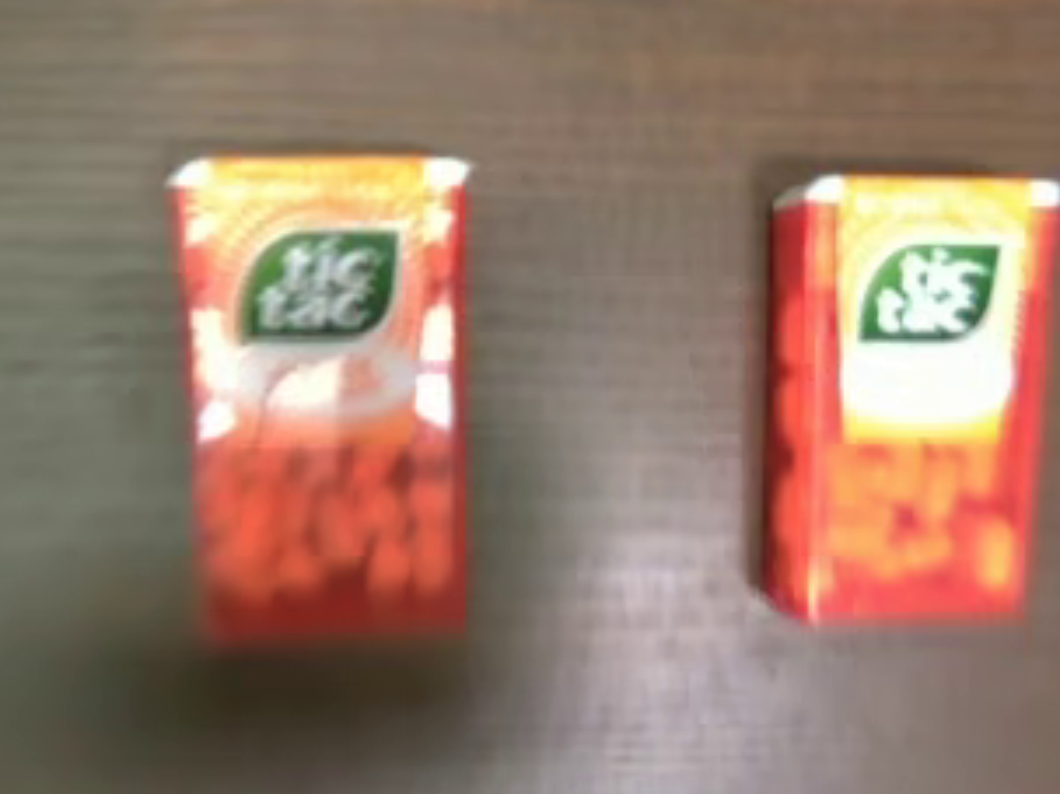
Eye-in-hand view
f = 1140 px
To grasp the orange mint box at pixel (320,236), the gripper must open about 3.7 centimeters.
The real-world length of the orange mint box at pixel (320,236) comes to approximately 6.6 centimeters.
